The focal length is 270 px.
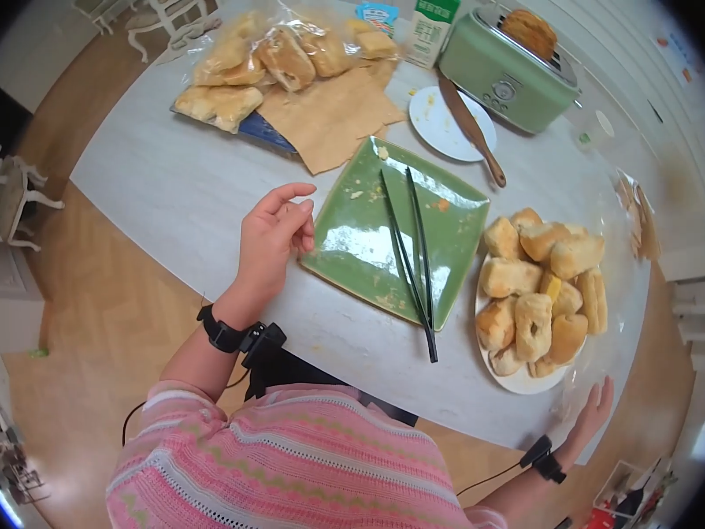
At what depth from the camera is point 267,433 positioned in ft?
0.616

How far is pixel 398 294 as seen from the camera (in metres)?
0.377

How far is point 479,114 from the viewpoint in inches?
17.19

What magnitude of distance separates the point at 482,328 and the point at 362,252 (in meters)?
0.203

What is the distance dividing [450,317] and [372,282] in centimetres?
13.7

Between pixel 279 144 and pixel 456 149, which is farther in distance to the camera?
pixel 456 149

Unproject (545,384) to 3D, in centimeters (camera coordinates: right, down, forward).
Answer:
(35.8, 21.6, 36.7)

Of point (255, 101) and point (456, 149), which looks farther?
point (456, 149)

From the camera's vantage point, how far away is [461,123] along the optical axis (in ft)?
1.411

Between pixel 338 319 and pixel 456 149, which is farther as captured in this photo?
pixel 456 149

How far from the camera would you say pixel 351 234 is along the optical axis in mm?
387

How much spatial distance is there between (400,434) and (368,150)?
1.300ft

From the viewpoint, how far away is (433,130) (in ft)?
1.408

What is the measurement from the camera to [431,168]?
1.323ft

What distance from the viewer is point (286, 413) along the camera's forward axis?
0.228 m

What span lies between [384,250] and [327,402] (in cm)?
22.6

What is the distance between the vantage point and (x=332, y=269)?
0.374 m

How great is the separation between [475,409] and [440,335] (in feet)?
0.501

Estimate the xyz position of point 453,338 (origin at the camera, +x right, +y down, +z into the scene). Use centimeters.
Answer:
(15.9, 11.4, 39.1)

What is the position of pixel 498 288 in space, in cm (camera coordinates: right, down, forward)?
(19.8, 3.1, 32.9)

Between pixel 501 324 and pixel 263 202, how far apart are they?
0.339 m
